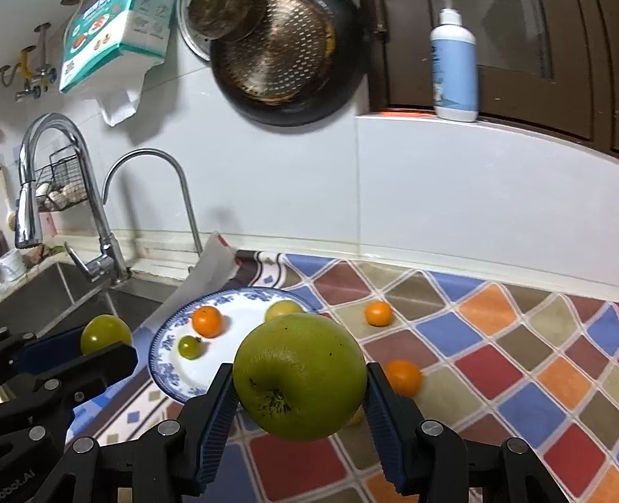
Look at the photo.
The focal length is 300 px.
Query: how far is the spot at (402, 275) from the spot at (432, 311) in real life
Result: 0.066 m
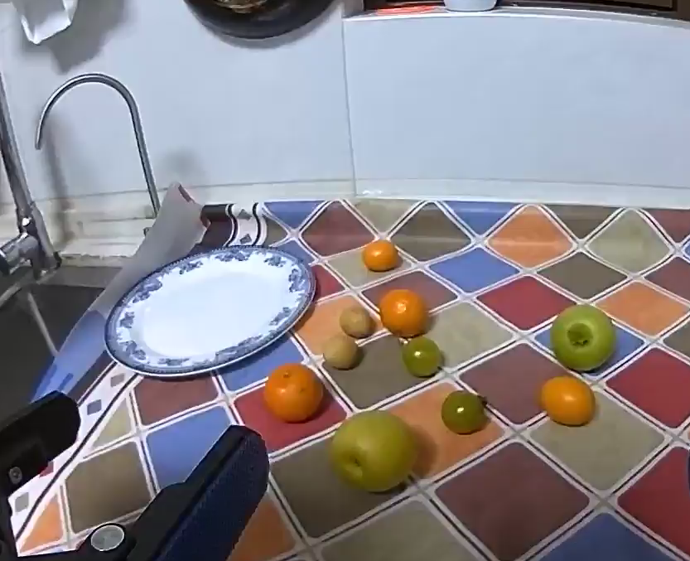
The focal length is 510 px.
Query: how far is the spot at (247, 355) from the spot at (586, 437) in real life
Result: 0.265 m
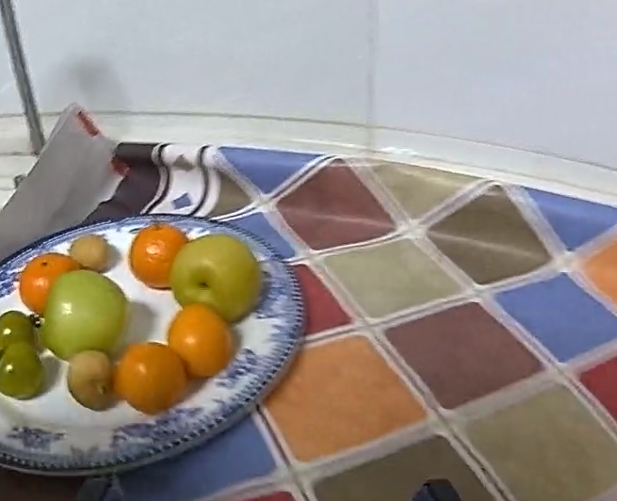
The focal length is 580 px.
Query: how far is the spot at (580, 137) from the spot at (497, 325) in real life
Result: 0.150 m
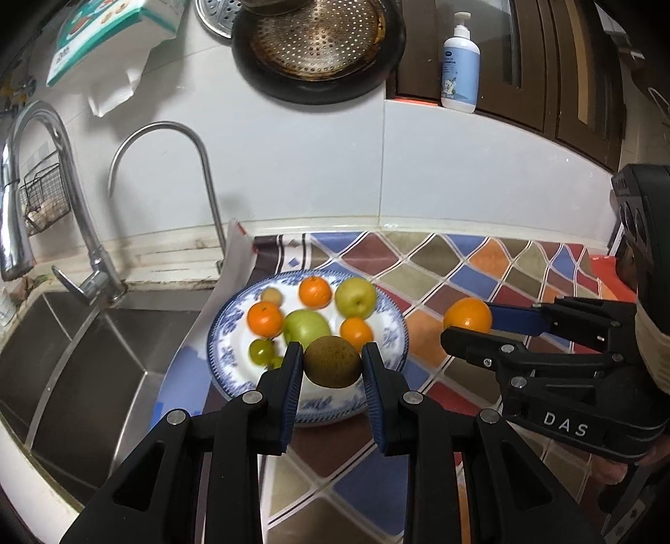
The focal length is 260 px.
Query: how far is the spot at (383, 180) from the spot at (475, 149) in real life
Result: 0.165 m
